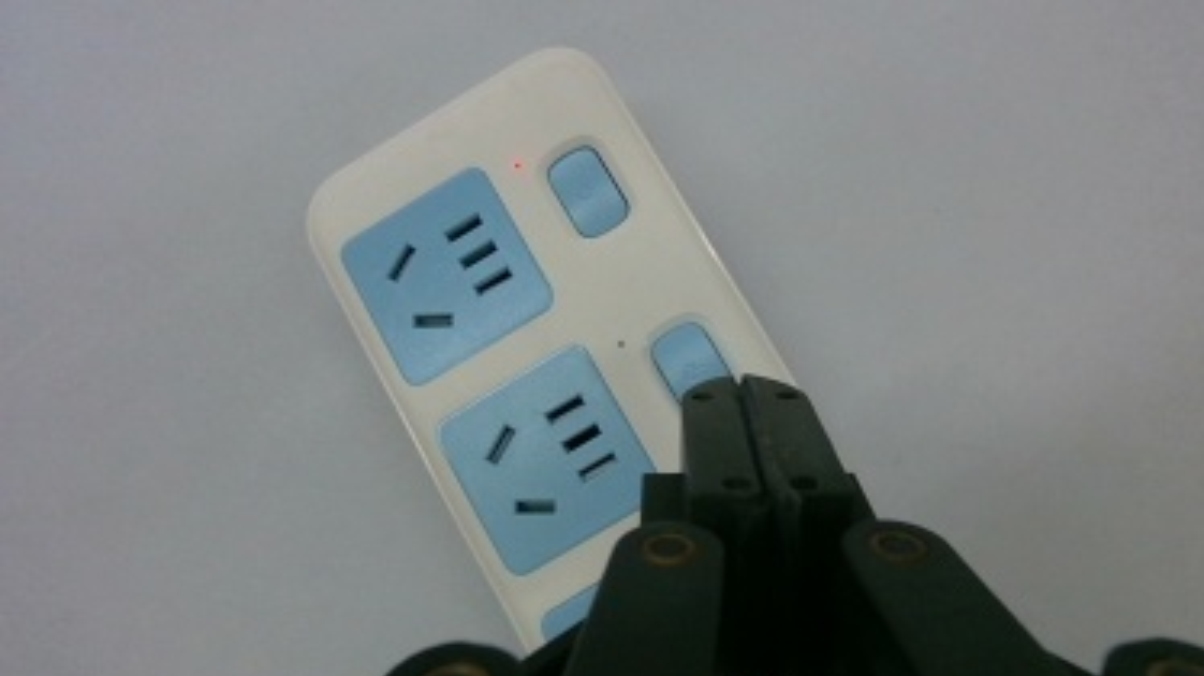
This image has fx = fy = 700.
Compared with 2.3 centimetres, is the socket near [552, 461] narrower?
Answer: No.
What 3D move in camera directions (left/right, up/down, forward/back) takes the socket near [552, 461] to the position of the white power strip near [487, 368]? Round it.
Answer: Left: 1 centimetre; up: 2 centimetres; forward: 0 centimetres.
Where the small red light near [519, 165] currently is, that's where the socket near [552, 461] should go; what's the move in the camera's left/right, up/down and forward/back directions? Round it.
Answer: Left: 1 centimetre; up: 6 centimetres; forward: 1 centimetre.
